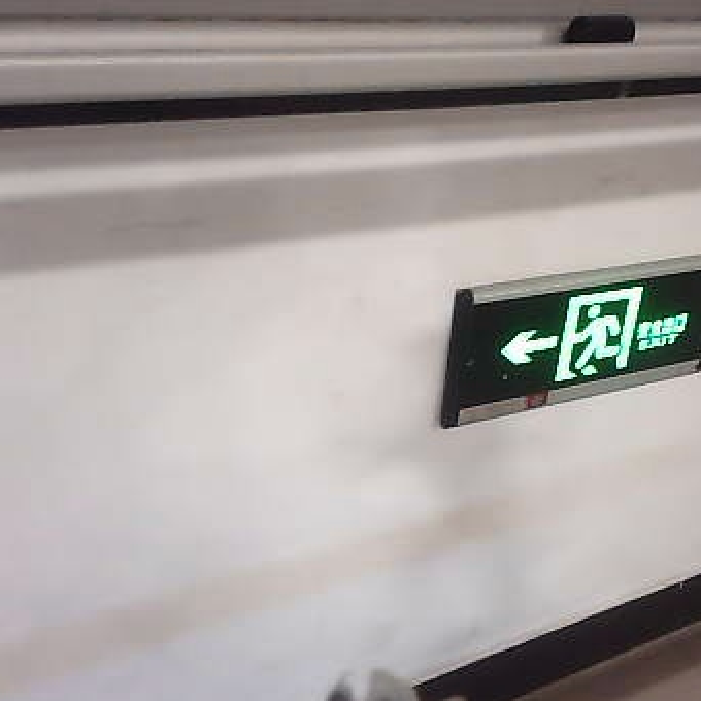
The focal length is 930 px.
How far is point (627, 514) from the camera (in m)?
1.315
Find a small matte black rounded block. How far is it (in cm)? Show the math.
Position in the image: (603, 31)
Edge pixels: (565, 29), (636, 29)
Size in pixels = 636 − 565 = 71 px
True size ≈ 3.6 cm
Distance from the camera = focal length × true size ÷ size in pixels = 930 × 3.6 ÷ 71 = 47.2 cm
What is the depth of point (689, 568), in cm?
148.7
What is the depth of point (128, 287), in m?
0.758
